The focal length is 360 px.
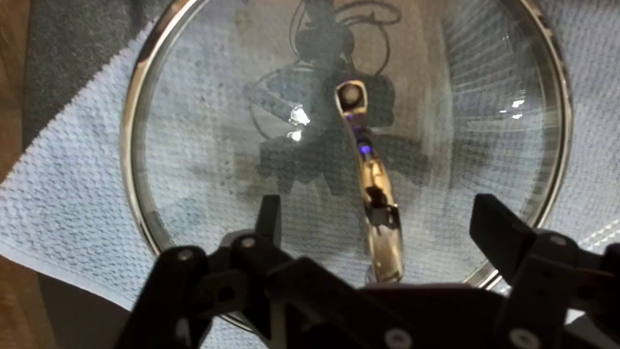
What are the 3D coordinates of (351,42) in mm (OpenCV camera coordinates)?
(20, -67, 179)

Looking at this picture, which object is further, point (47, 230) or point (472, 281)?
point (472, 281)

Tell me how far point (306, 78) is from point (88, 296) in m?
0.195

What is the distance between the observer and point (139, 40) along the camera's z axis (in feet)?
0.551

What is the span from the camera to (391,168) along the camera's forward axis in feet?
0.681

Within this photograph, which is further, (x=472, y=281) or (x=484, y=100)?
(x=472, y=281)

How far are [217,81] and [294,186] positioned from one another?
0.234ft

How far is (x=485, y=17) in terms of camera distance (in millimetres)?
179

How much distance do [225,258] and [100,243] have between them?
132 millimetres

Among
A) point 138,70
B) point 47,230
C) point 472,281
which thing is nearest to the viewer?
point 138,70

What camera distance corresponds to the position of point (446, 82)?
7.49 inches

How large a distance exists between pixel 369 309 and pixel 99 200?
0.576ft

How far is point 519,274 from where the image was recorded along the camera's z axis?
0.092m

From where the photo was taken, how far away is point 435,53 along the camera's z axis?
0.604 feet

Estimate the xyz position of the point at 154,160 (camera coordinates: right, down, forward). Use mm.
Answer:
(-85, -8, 193)

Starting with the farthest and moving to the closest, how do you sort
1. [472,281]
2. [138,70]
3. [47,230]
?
[472,281]
[47,230]
[138,70]

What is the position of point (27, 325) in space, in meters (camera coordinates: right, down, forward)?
(-0.949, 0.501, 1.184)

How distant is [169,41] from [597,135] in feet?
0.789

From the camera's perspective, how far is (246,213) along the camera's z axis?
21.2 centimetres

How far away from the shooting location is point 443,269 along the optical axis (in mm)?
237

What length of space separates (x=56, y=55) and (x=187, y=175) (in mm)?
84

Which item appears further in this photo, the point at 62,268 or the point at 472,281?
the point at 472,281

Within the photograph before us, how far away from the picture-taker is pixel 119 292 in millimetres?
221
